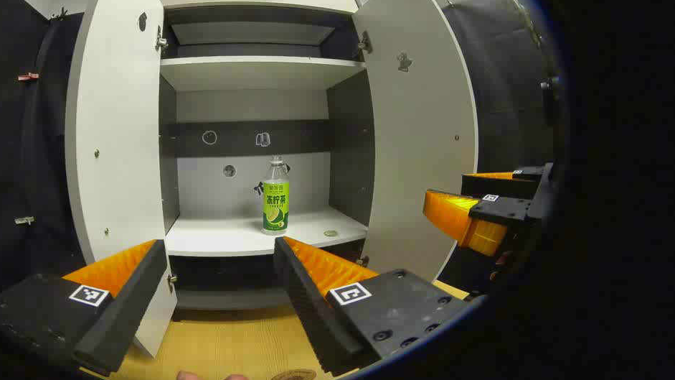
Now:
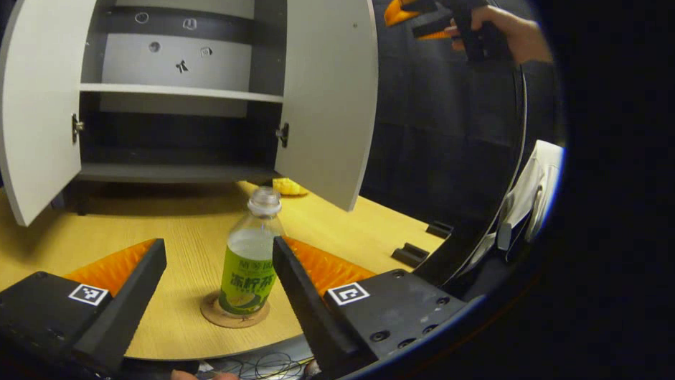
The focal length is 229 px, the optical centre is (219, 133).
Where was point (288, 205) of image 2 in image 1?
hidden
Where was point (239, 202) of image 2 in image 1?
hidden
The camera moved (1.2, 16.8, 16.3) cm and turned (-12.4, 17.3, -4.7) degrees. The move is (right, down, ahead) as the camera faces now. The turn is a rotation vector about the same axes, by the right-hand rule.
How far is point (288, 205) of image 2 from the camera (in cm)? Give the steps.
Match in image 1: hidden, so can't triangulate
Estimated depth ≈ 40.6 cm
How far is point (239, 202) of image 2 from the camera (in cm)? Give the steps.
Match in image 1: hidden, so can't triangulate
Estimated depth ≈ 39.7 cm
